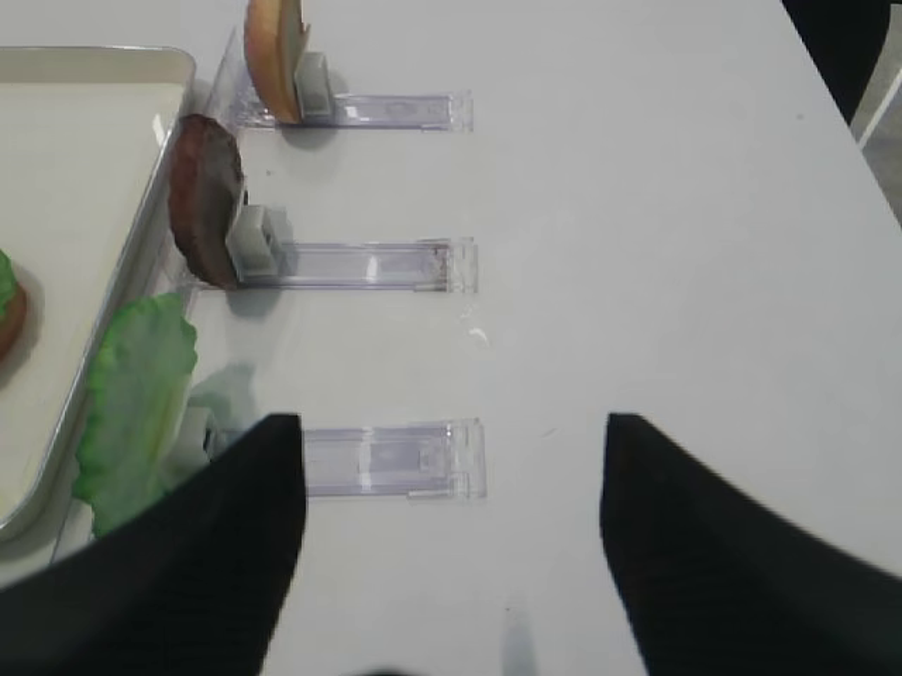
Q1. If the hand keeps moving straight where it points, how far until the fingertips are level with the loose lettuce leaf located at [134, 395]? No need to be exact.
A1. 14 centimeters

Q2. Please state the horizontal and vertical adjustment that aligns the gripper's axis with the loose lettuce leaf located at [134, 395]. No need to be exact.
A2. left 12 centimeters and down 6 centimeters

